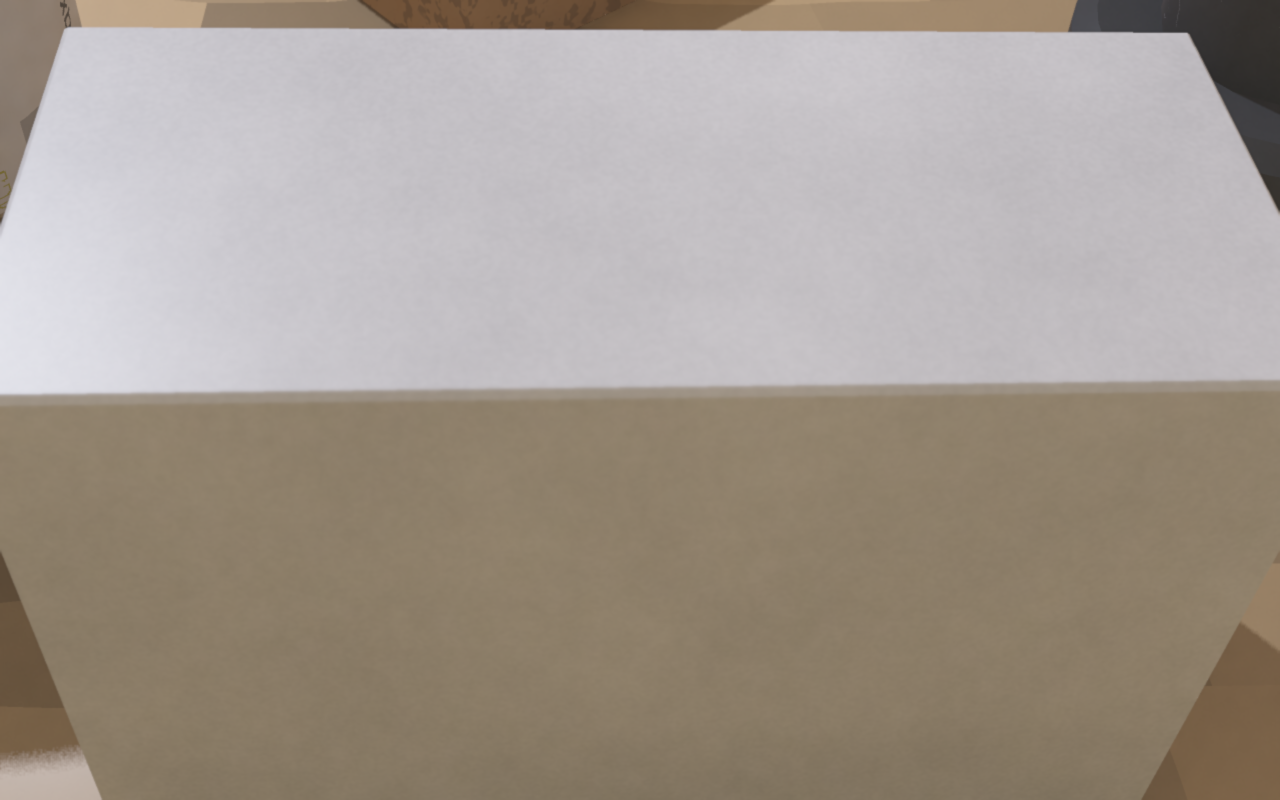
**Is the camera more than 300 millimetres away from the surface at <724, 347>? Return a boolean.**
False

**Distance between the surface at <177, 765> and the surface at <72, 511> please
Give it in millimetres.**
52 millimetres

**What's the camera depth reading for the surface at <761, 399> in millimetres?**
160 millimetres

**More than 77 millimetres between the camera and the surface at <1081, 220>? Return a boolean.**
True

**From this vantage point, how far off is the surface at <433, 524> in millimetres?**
172 millimetres

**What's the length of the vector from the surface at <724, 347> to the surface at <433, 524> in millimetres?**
37 millimetres

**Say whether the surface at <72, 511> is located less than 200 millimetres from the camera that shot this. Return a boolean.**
True

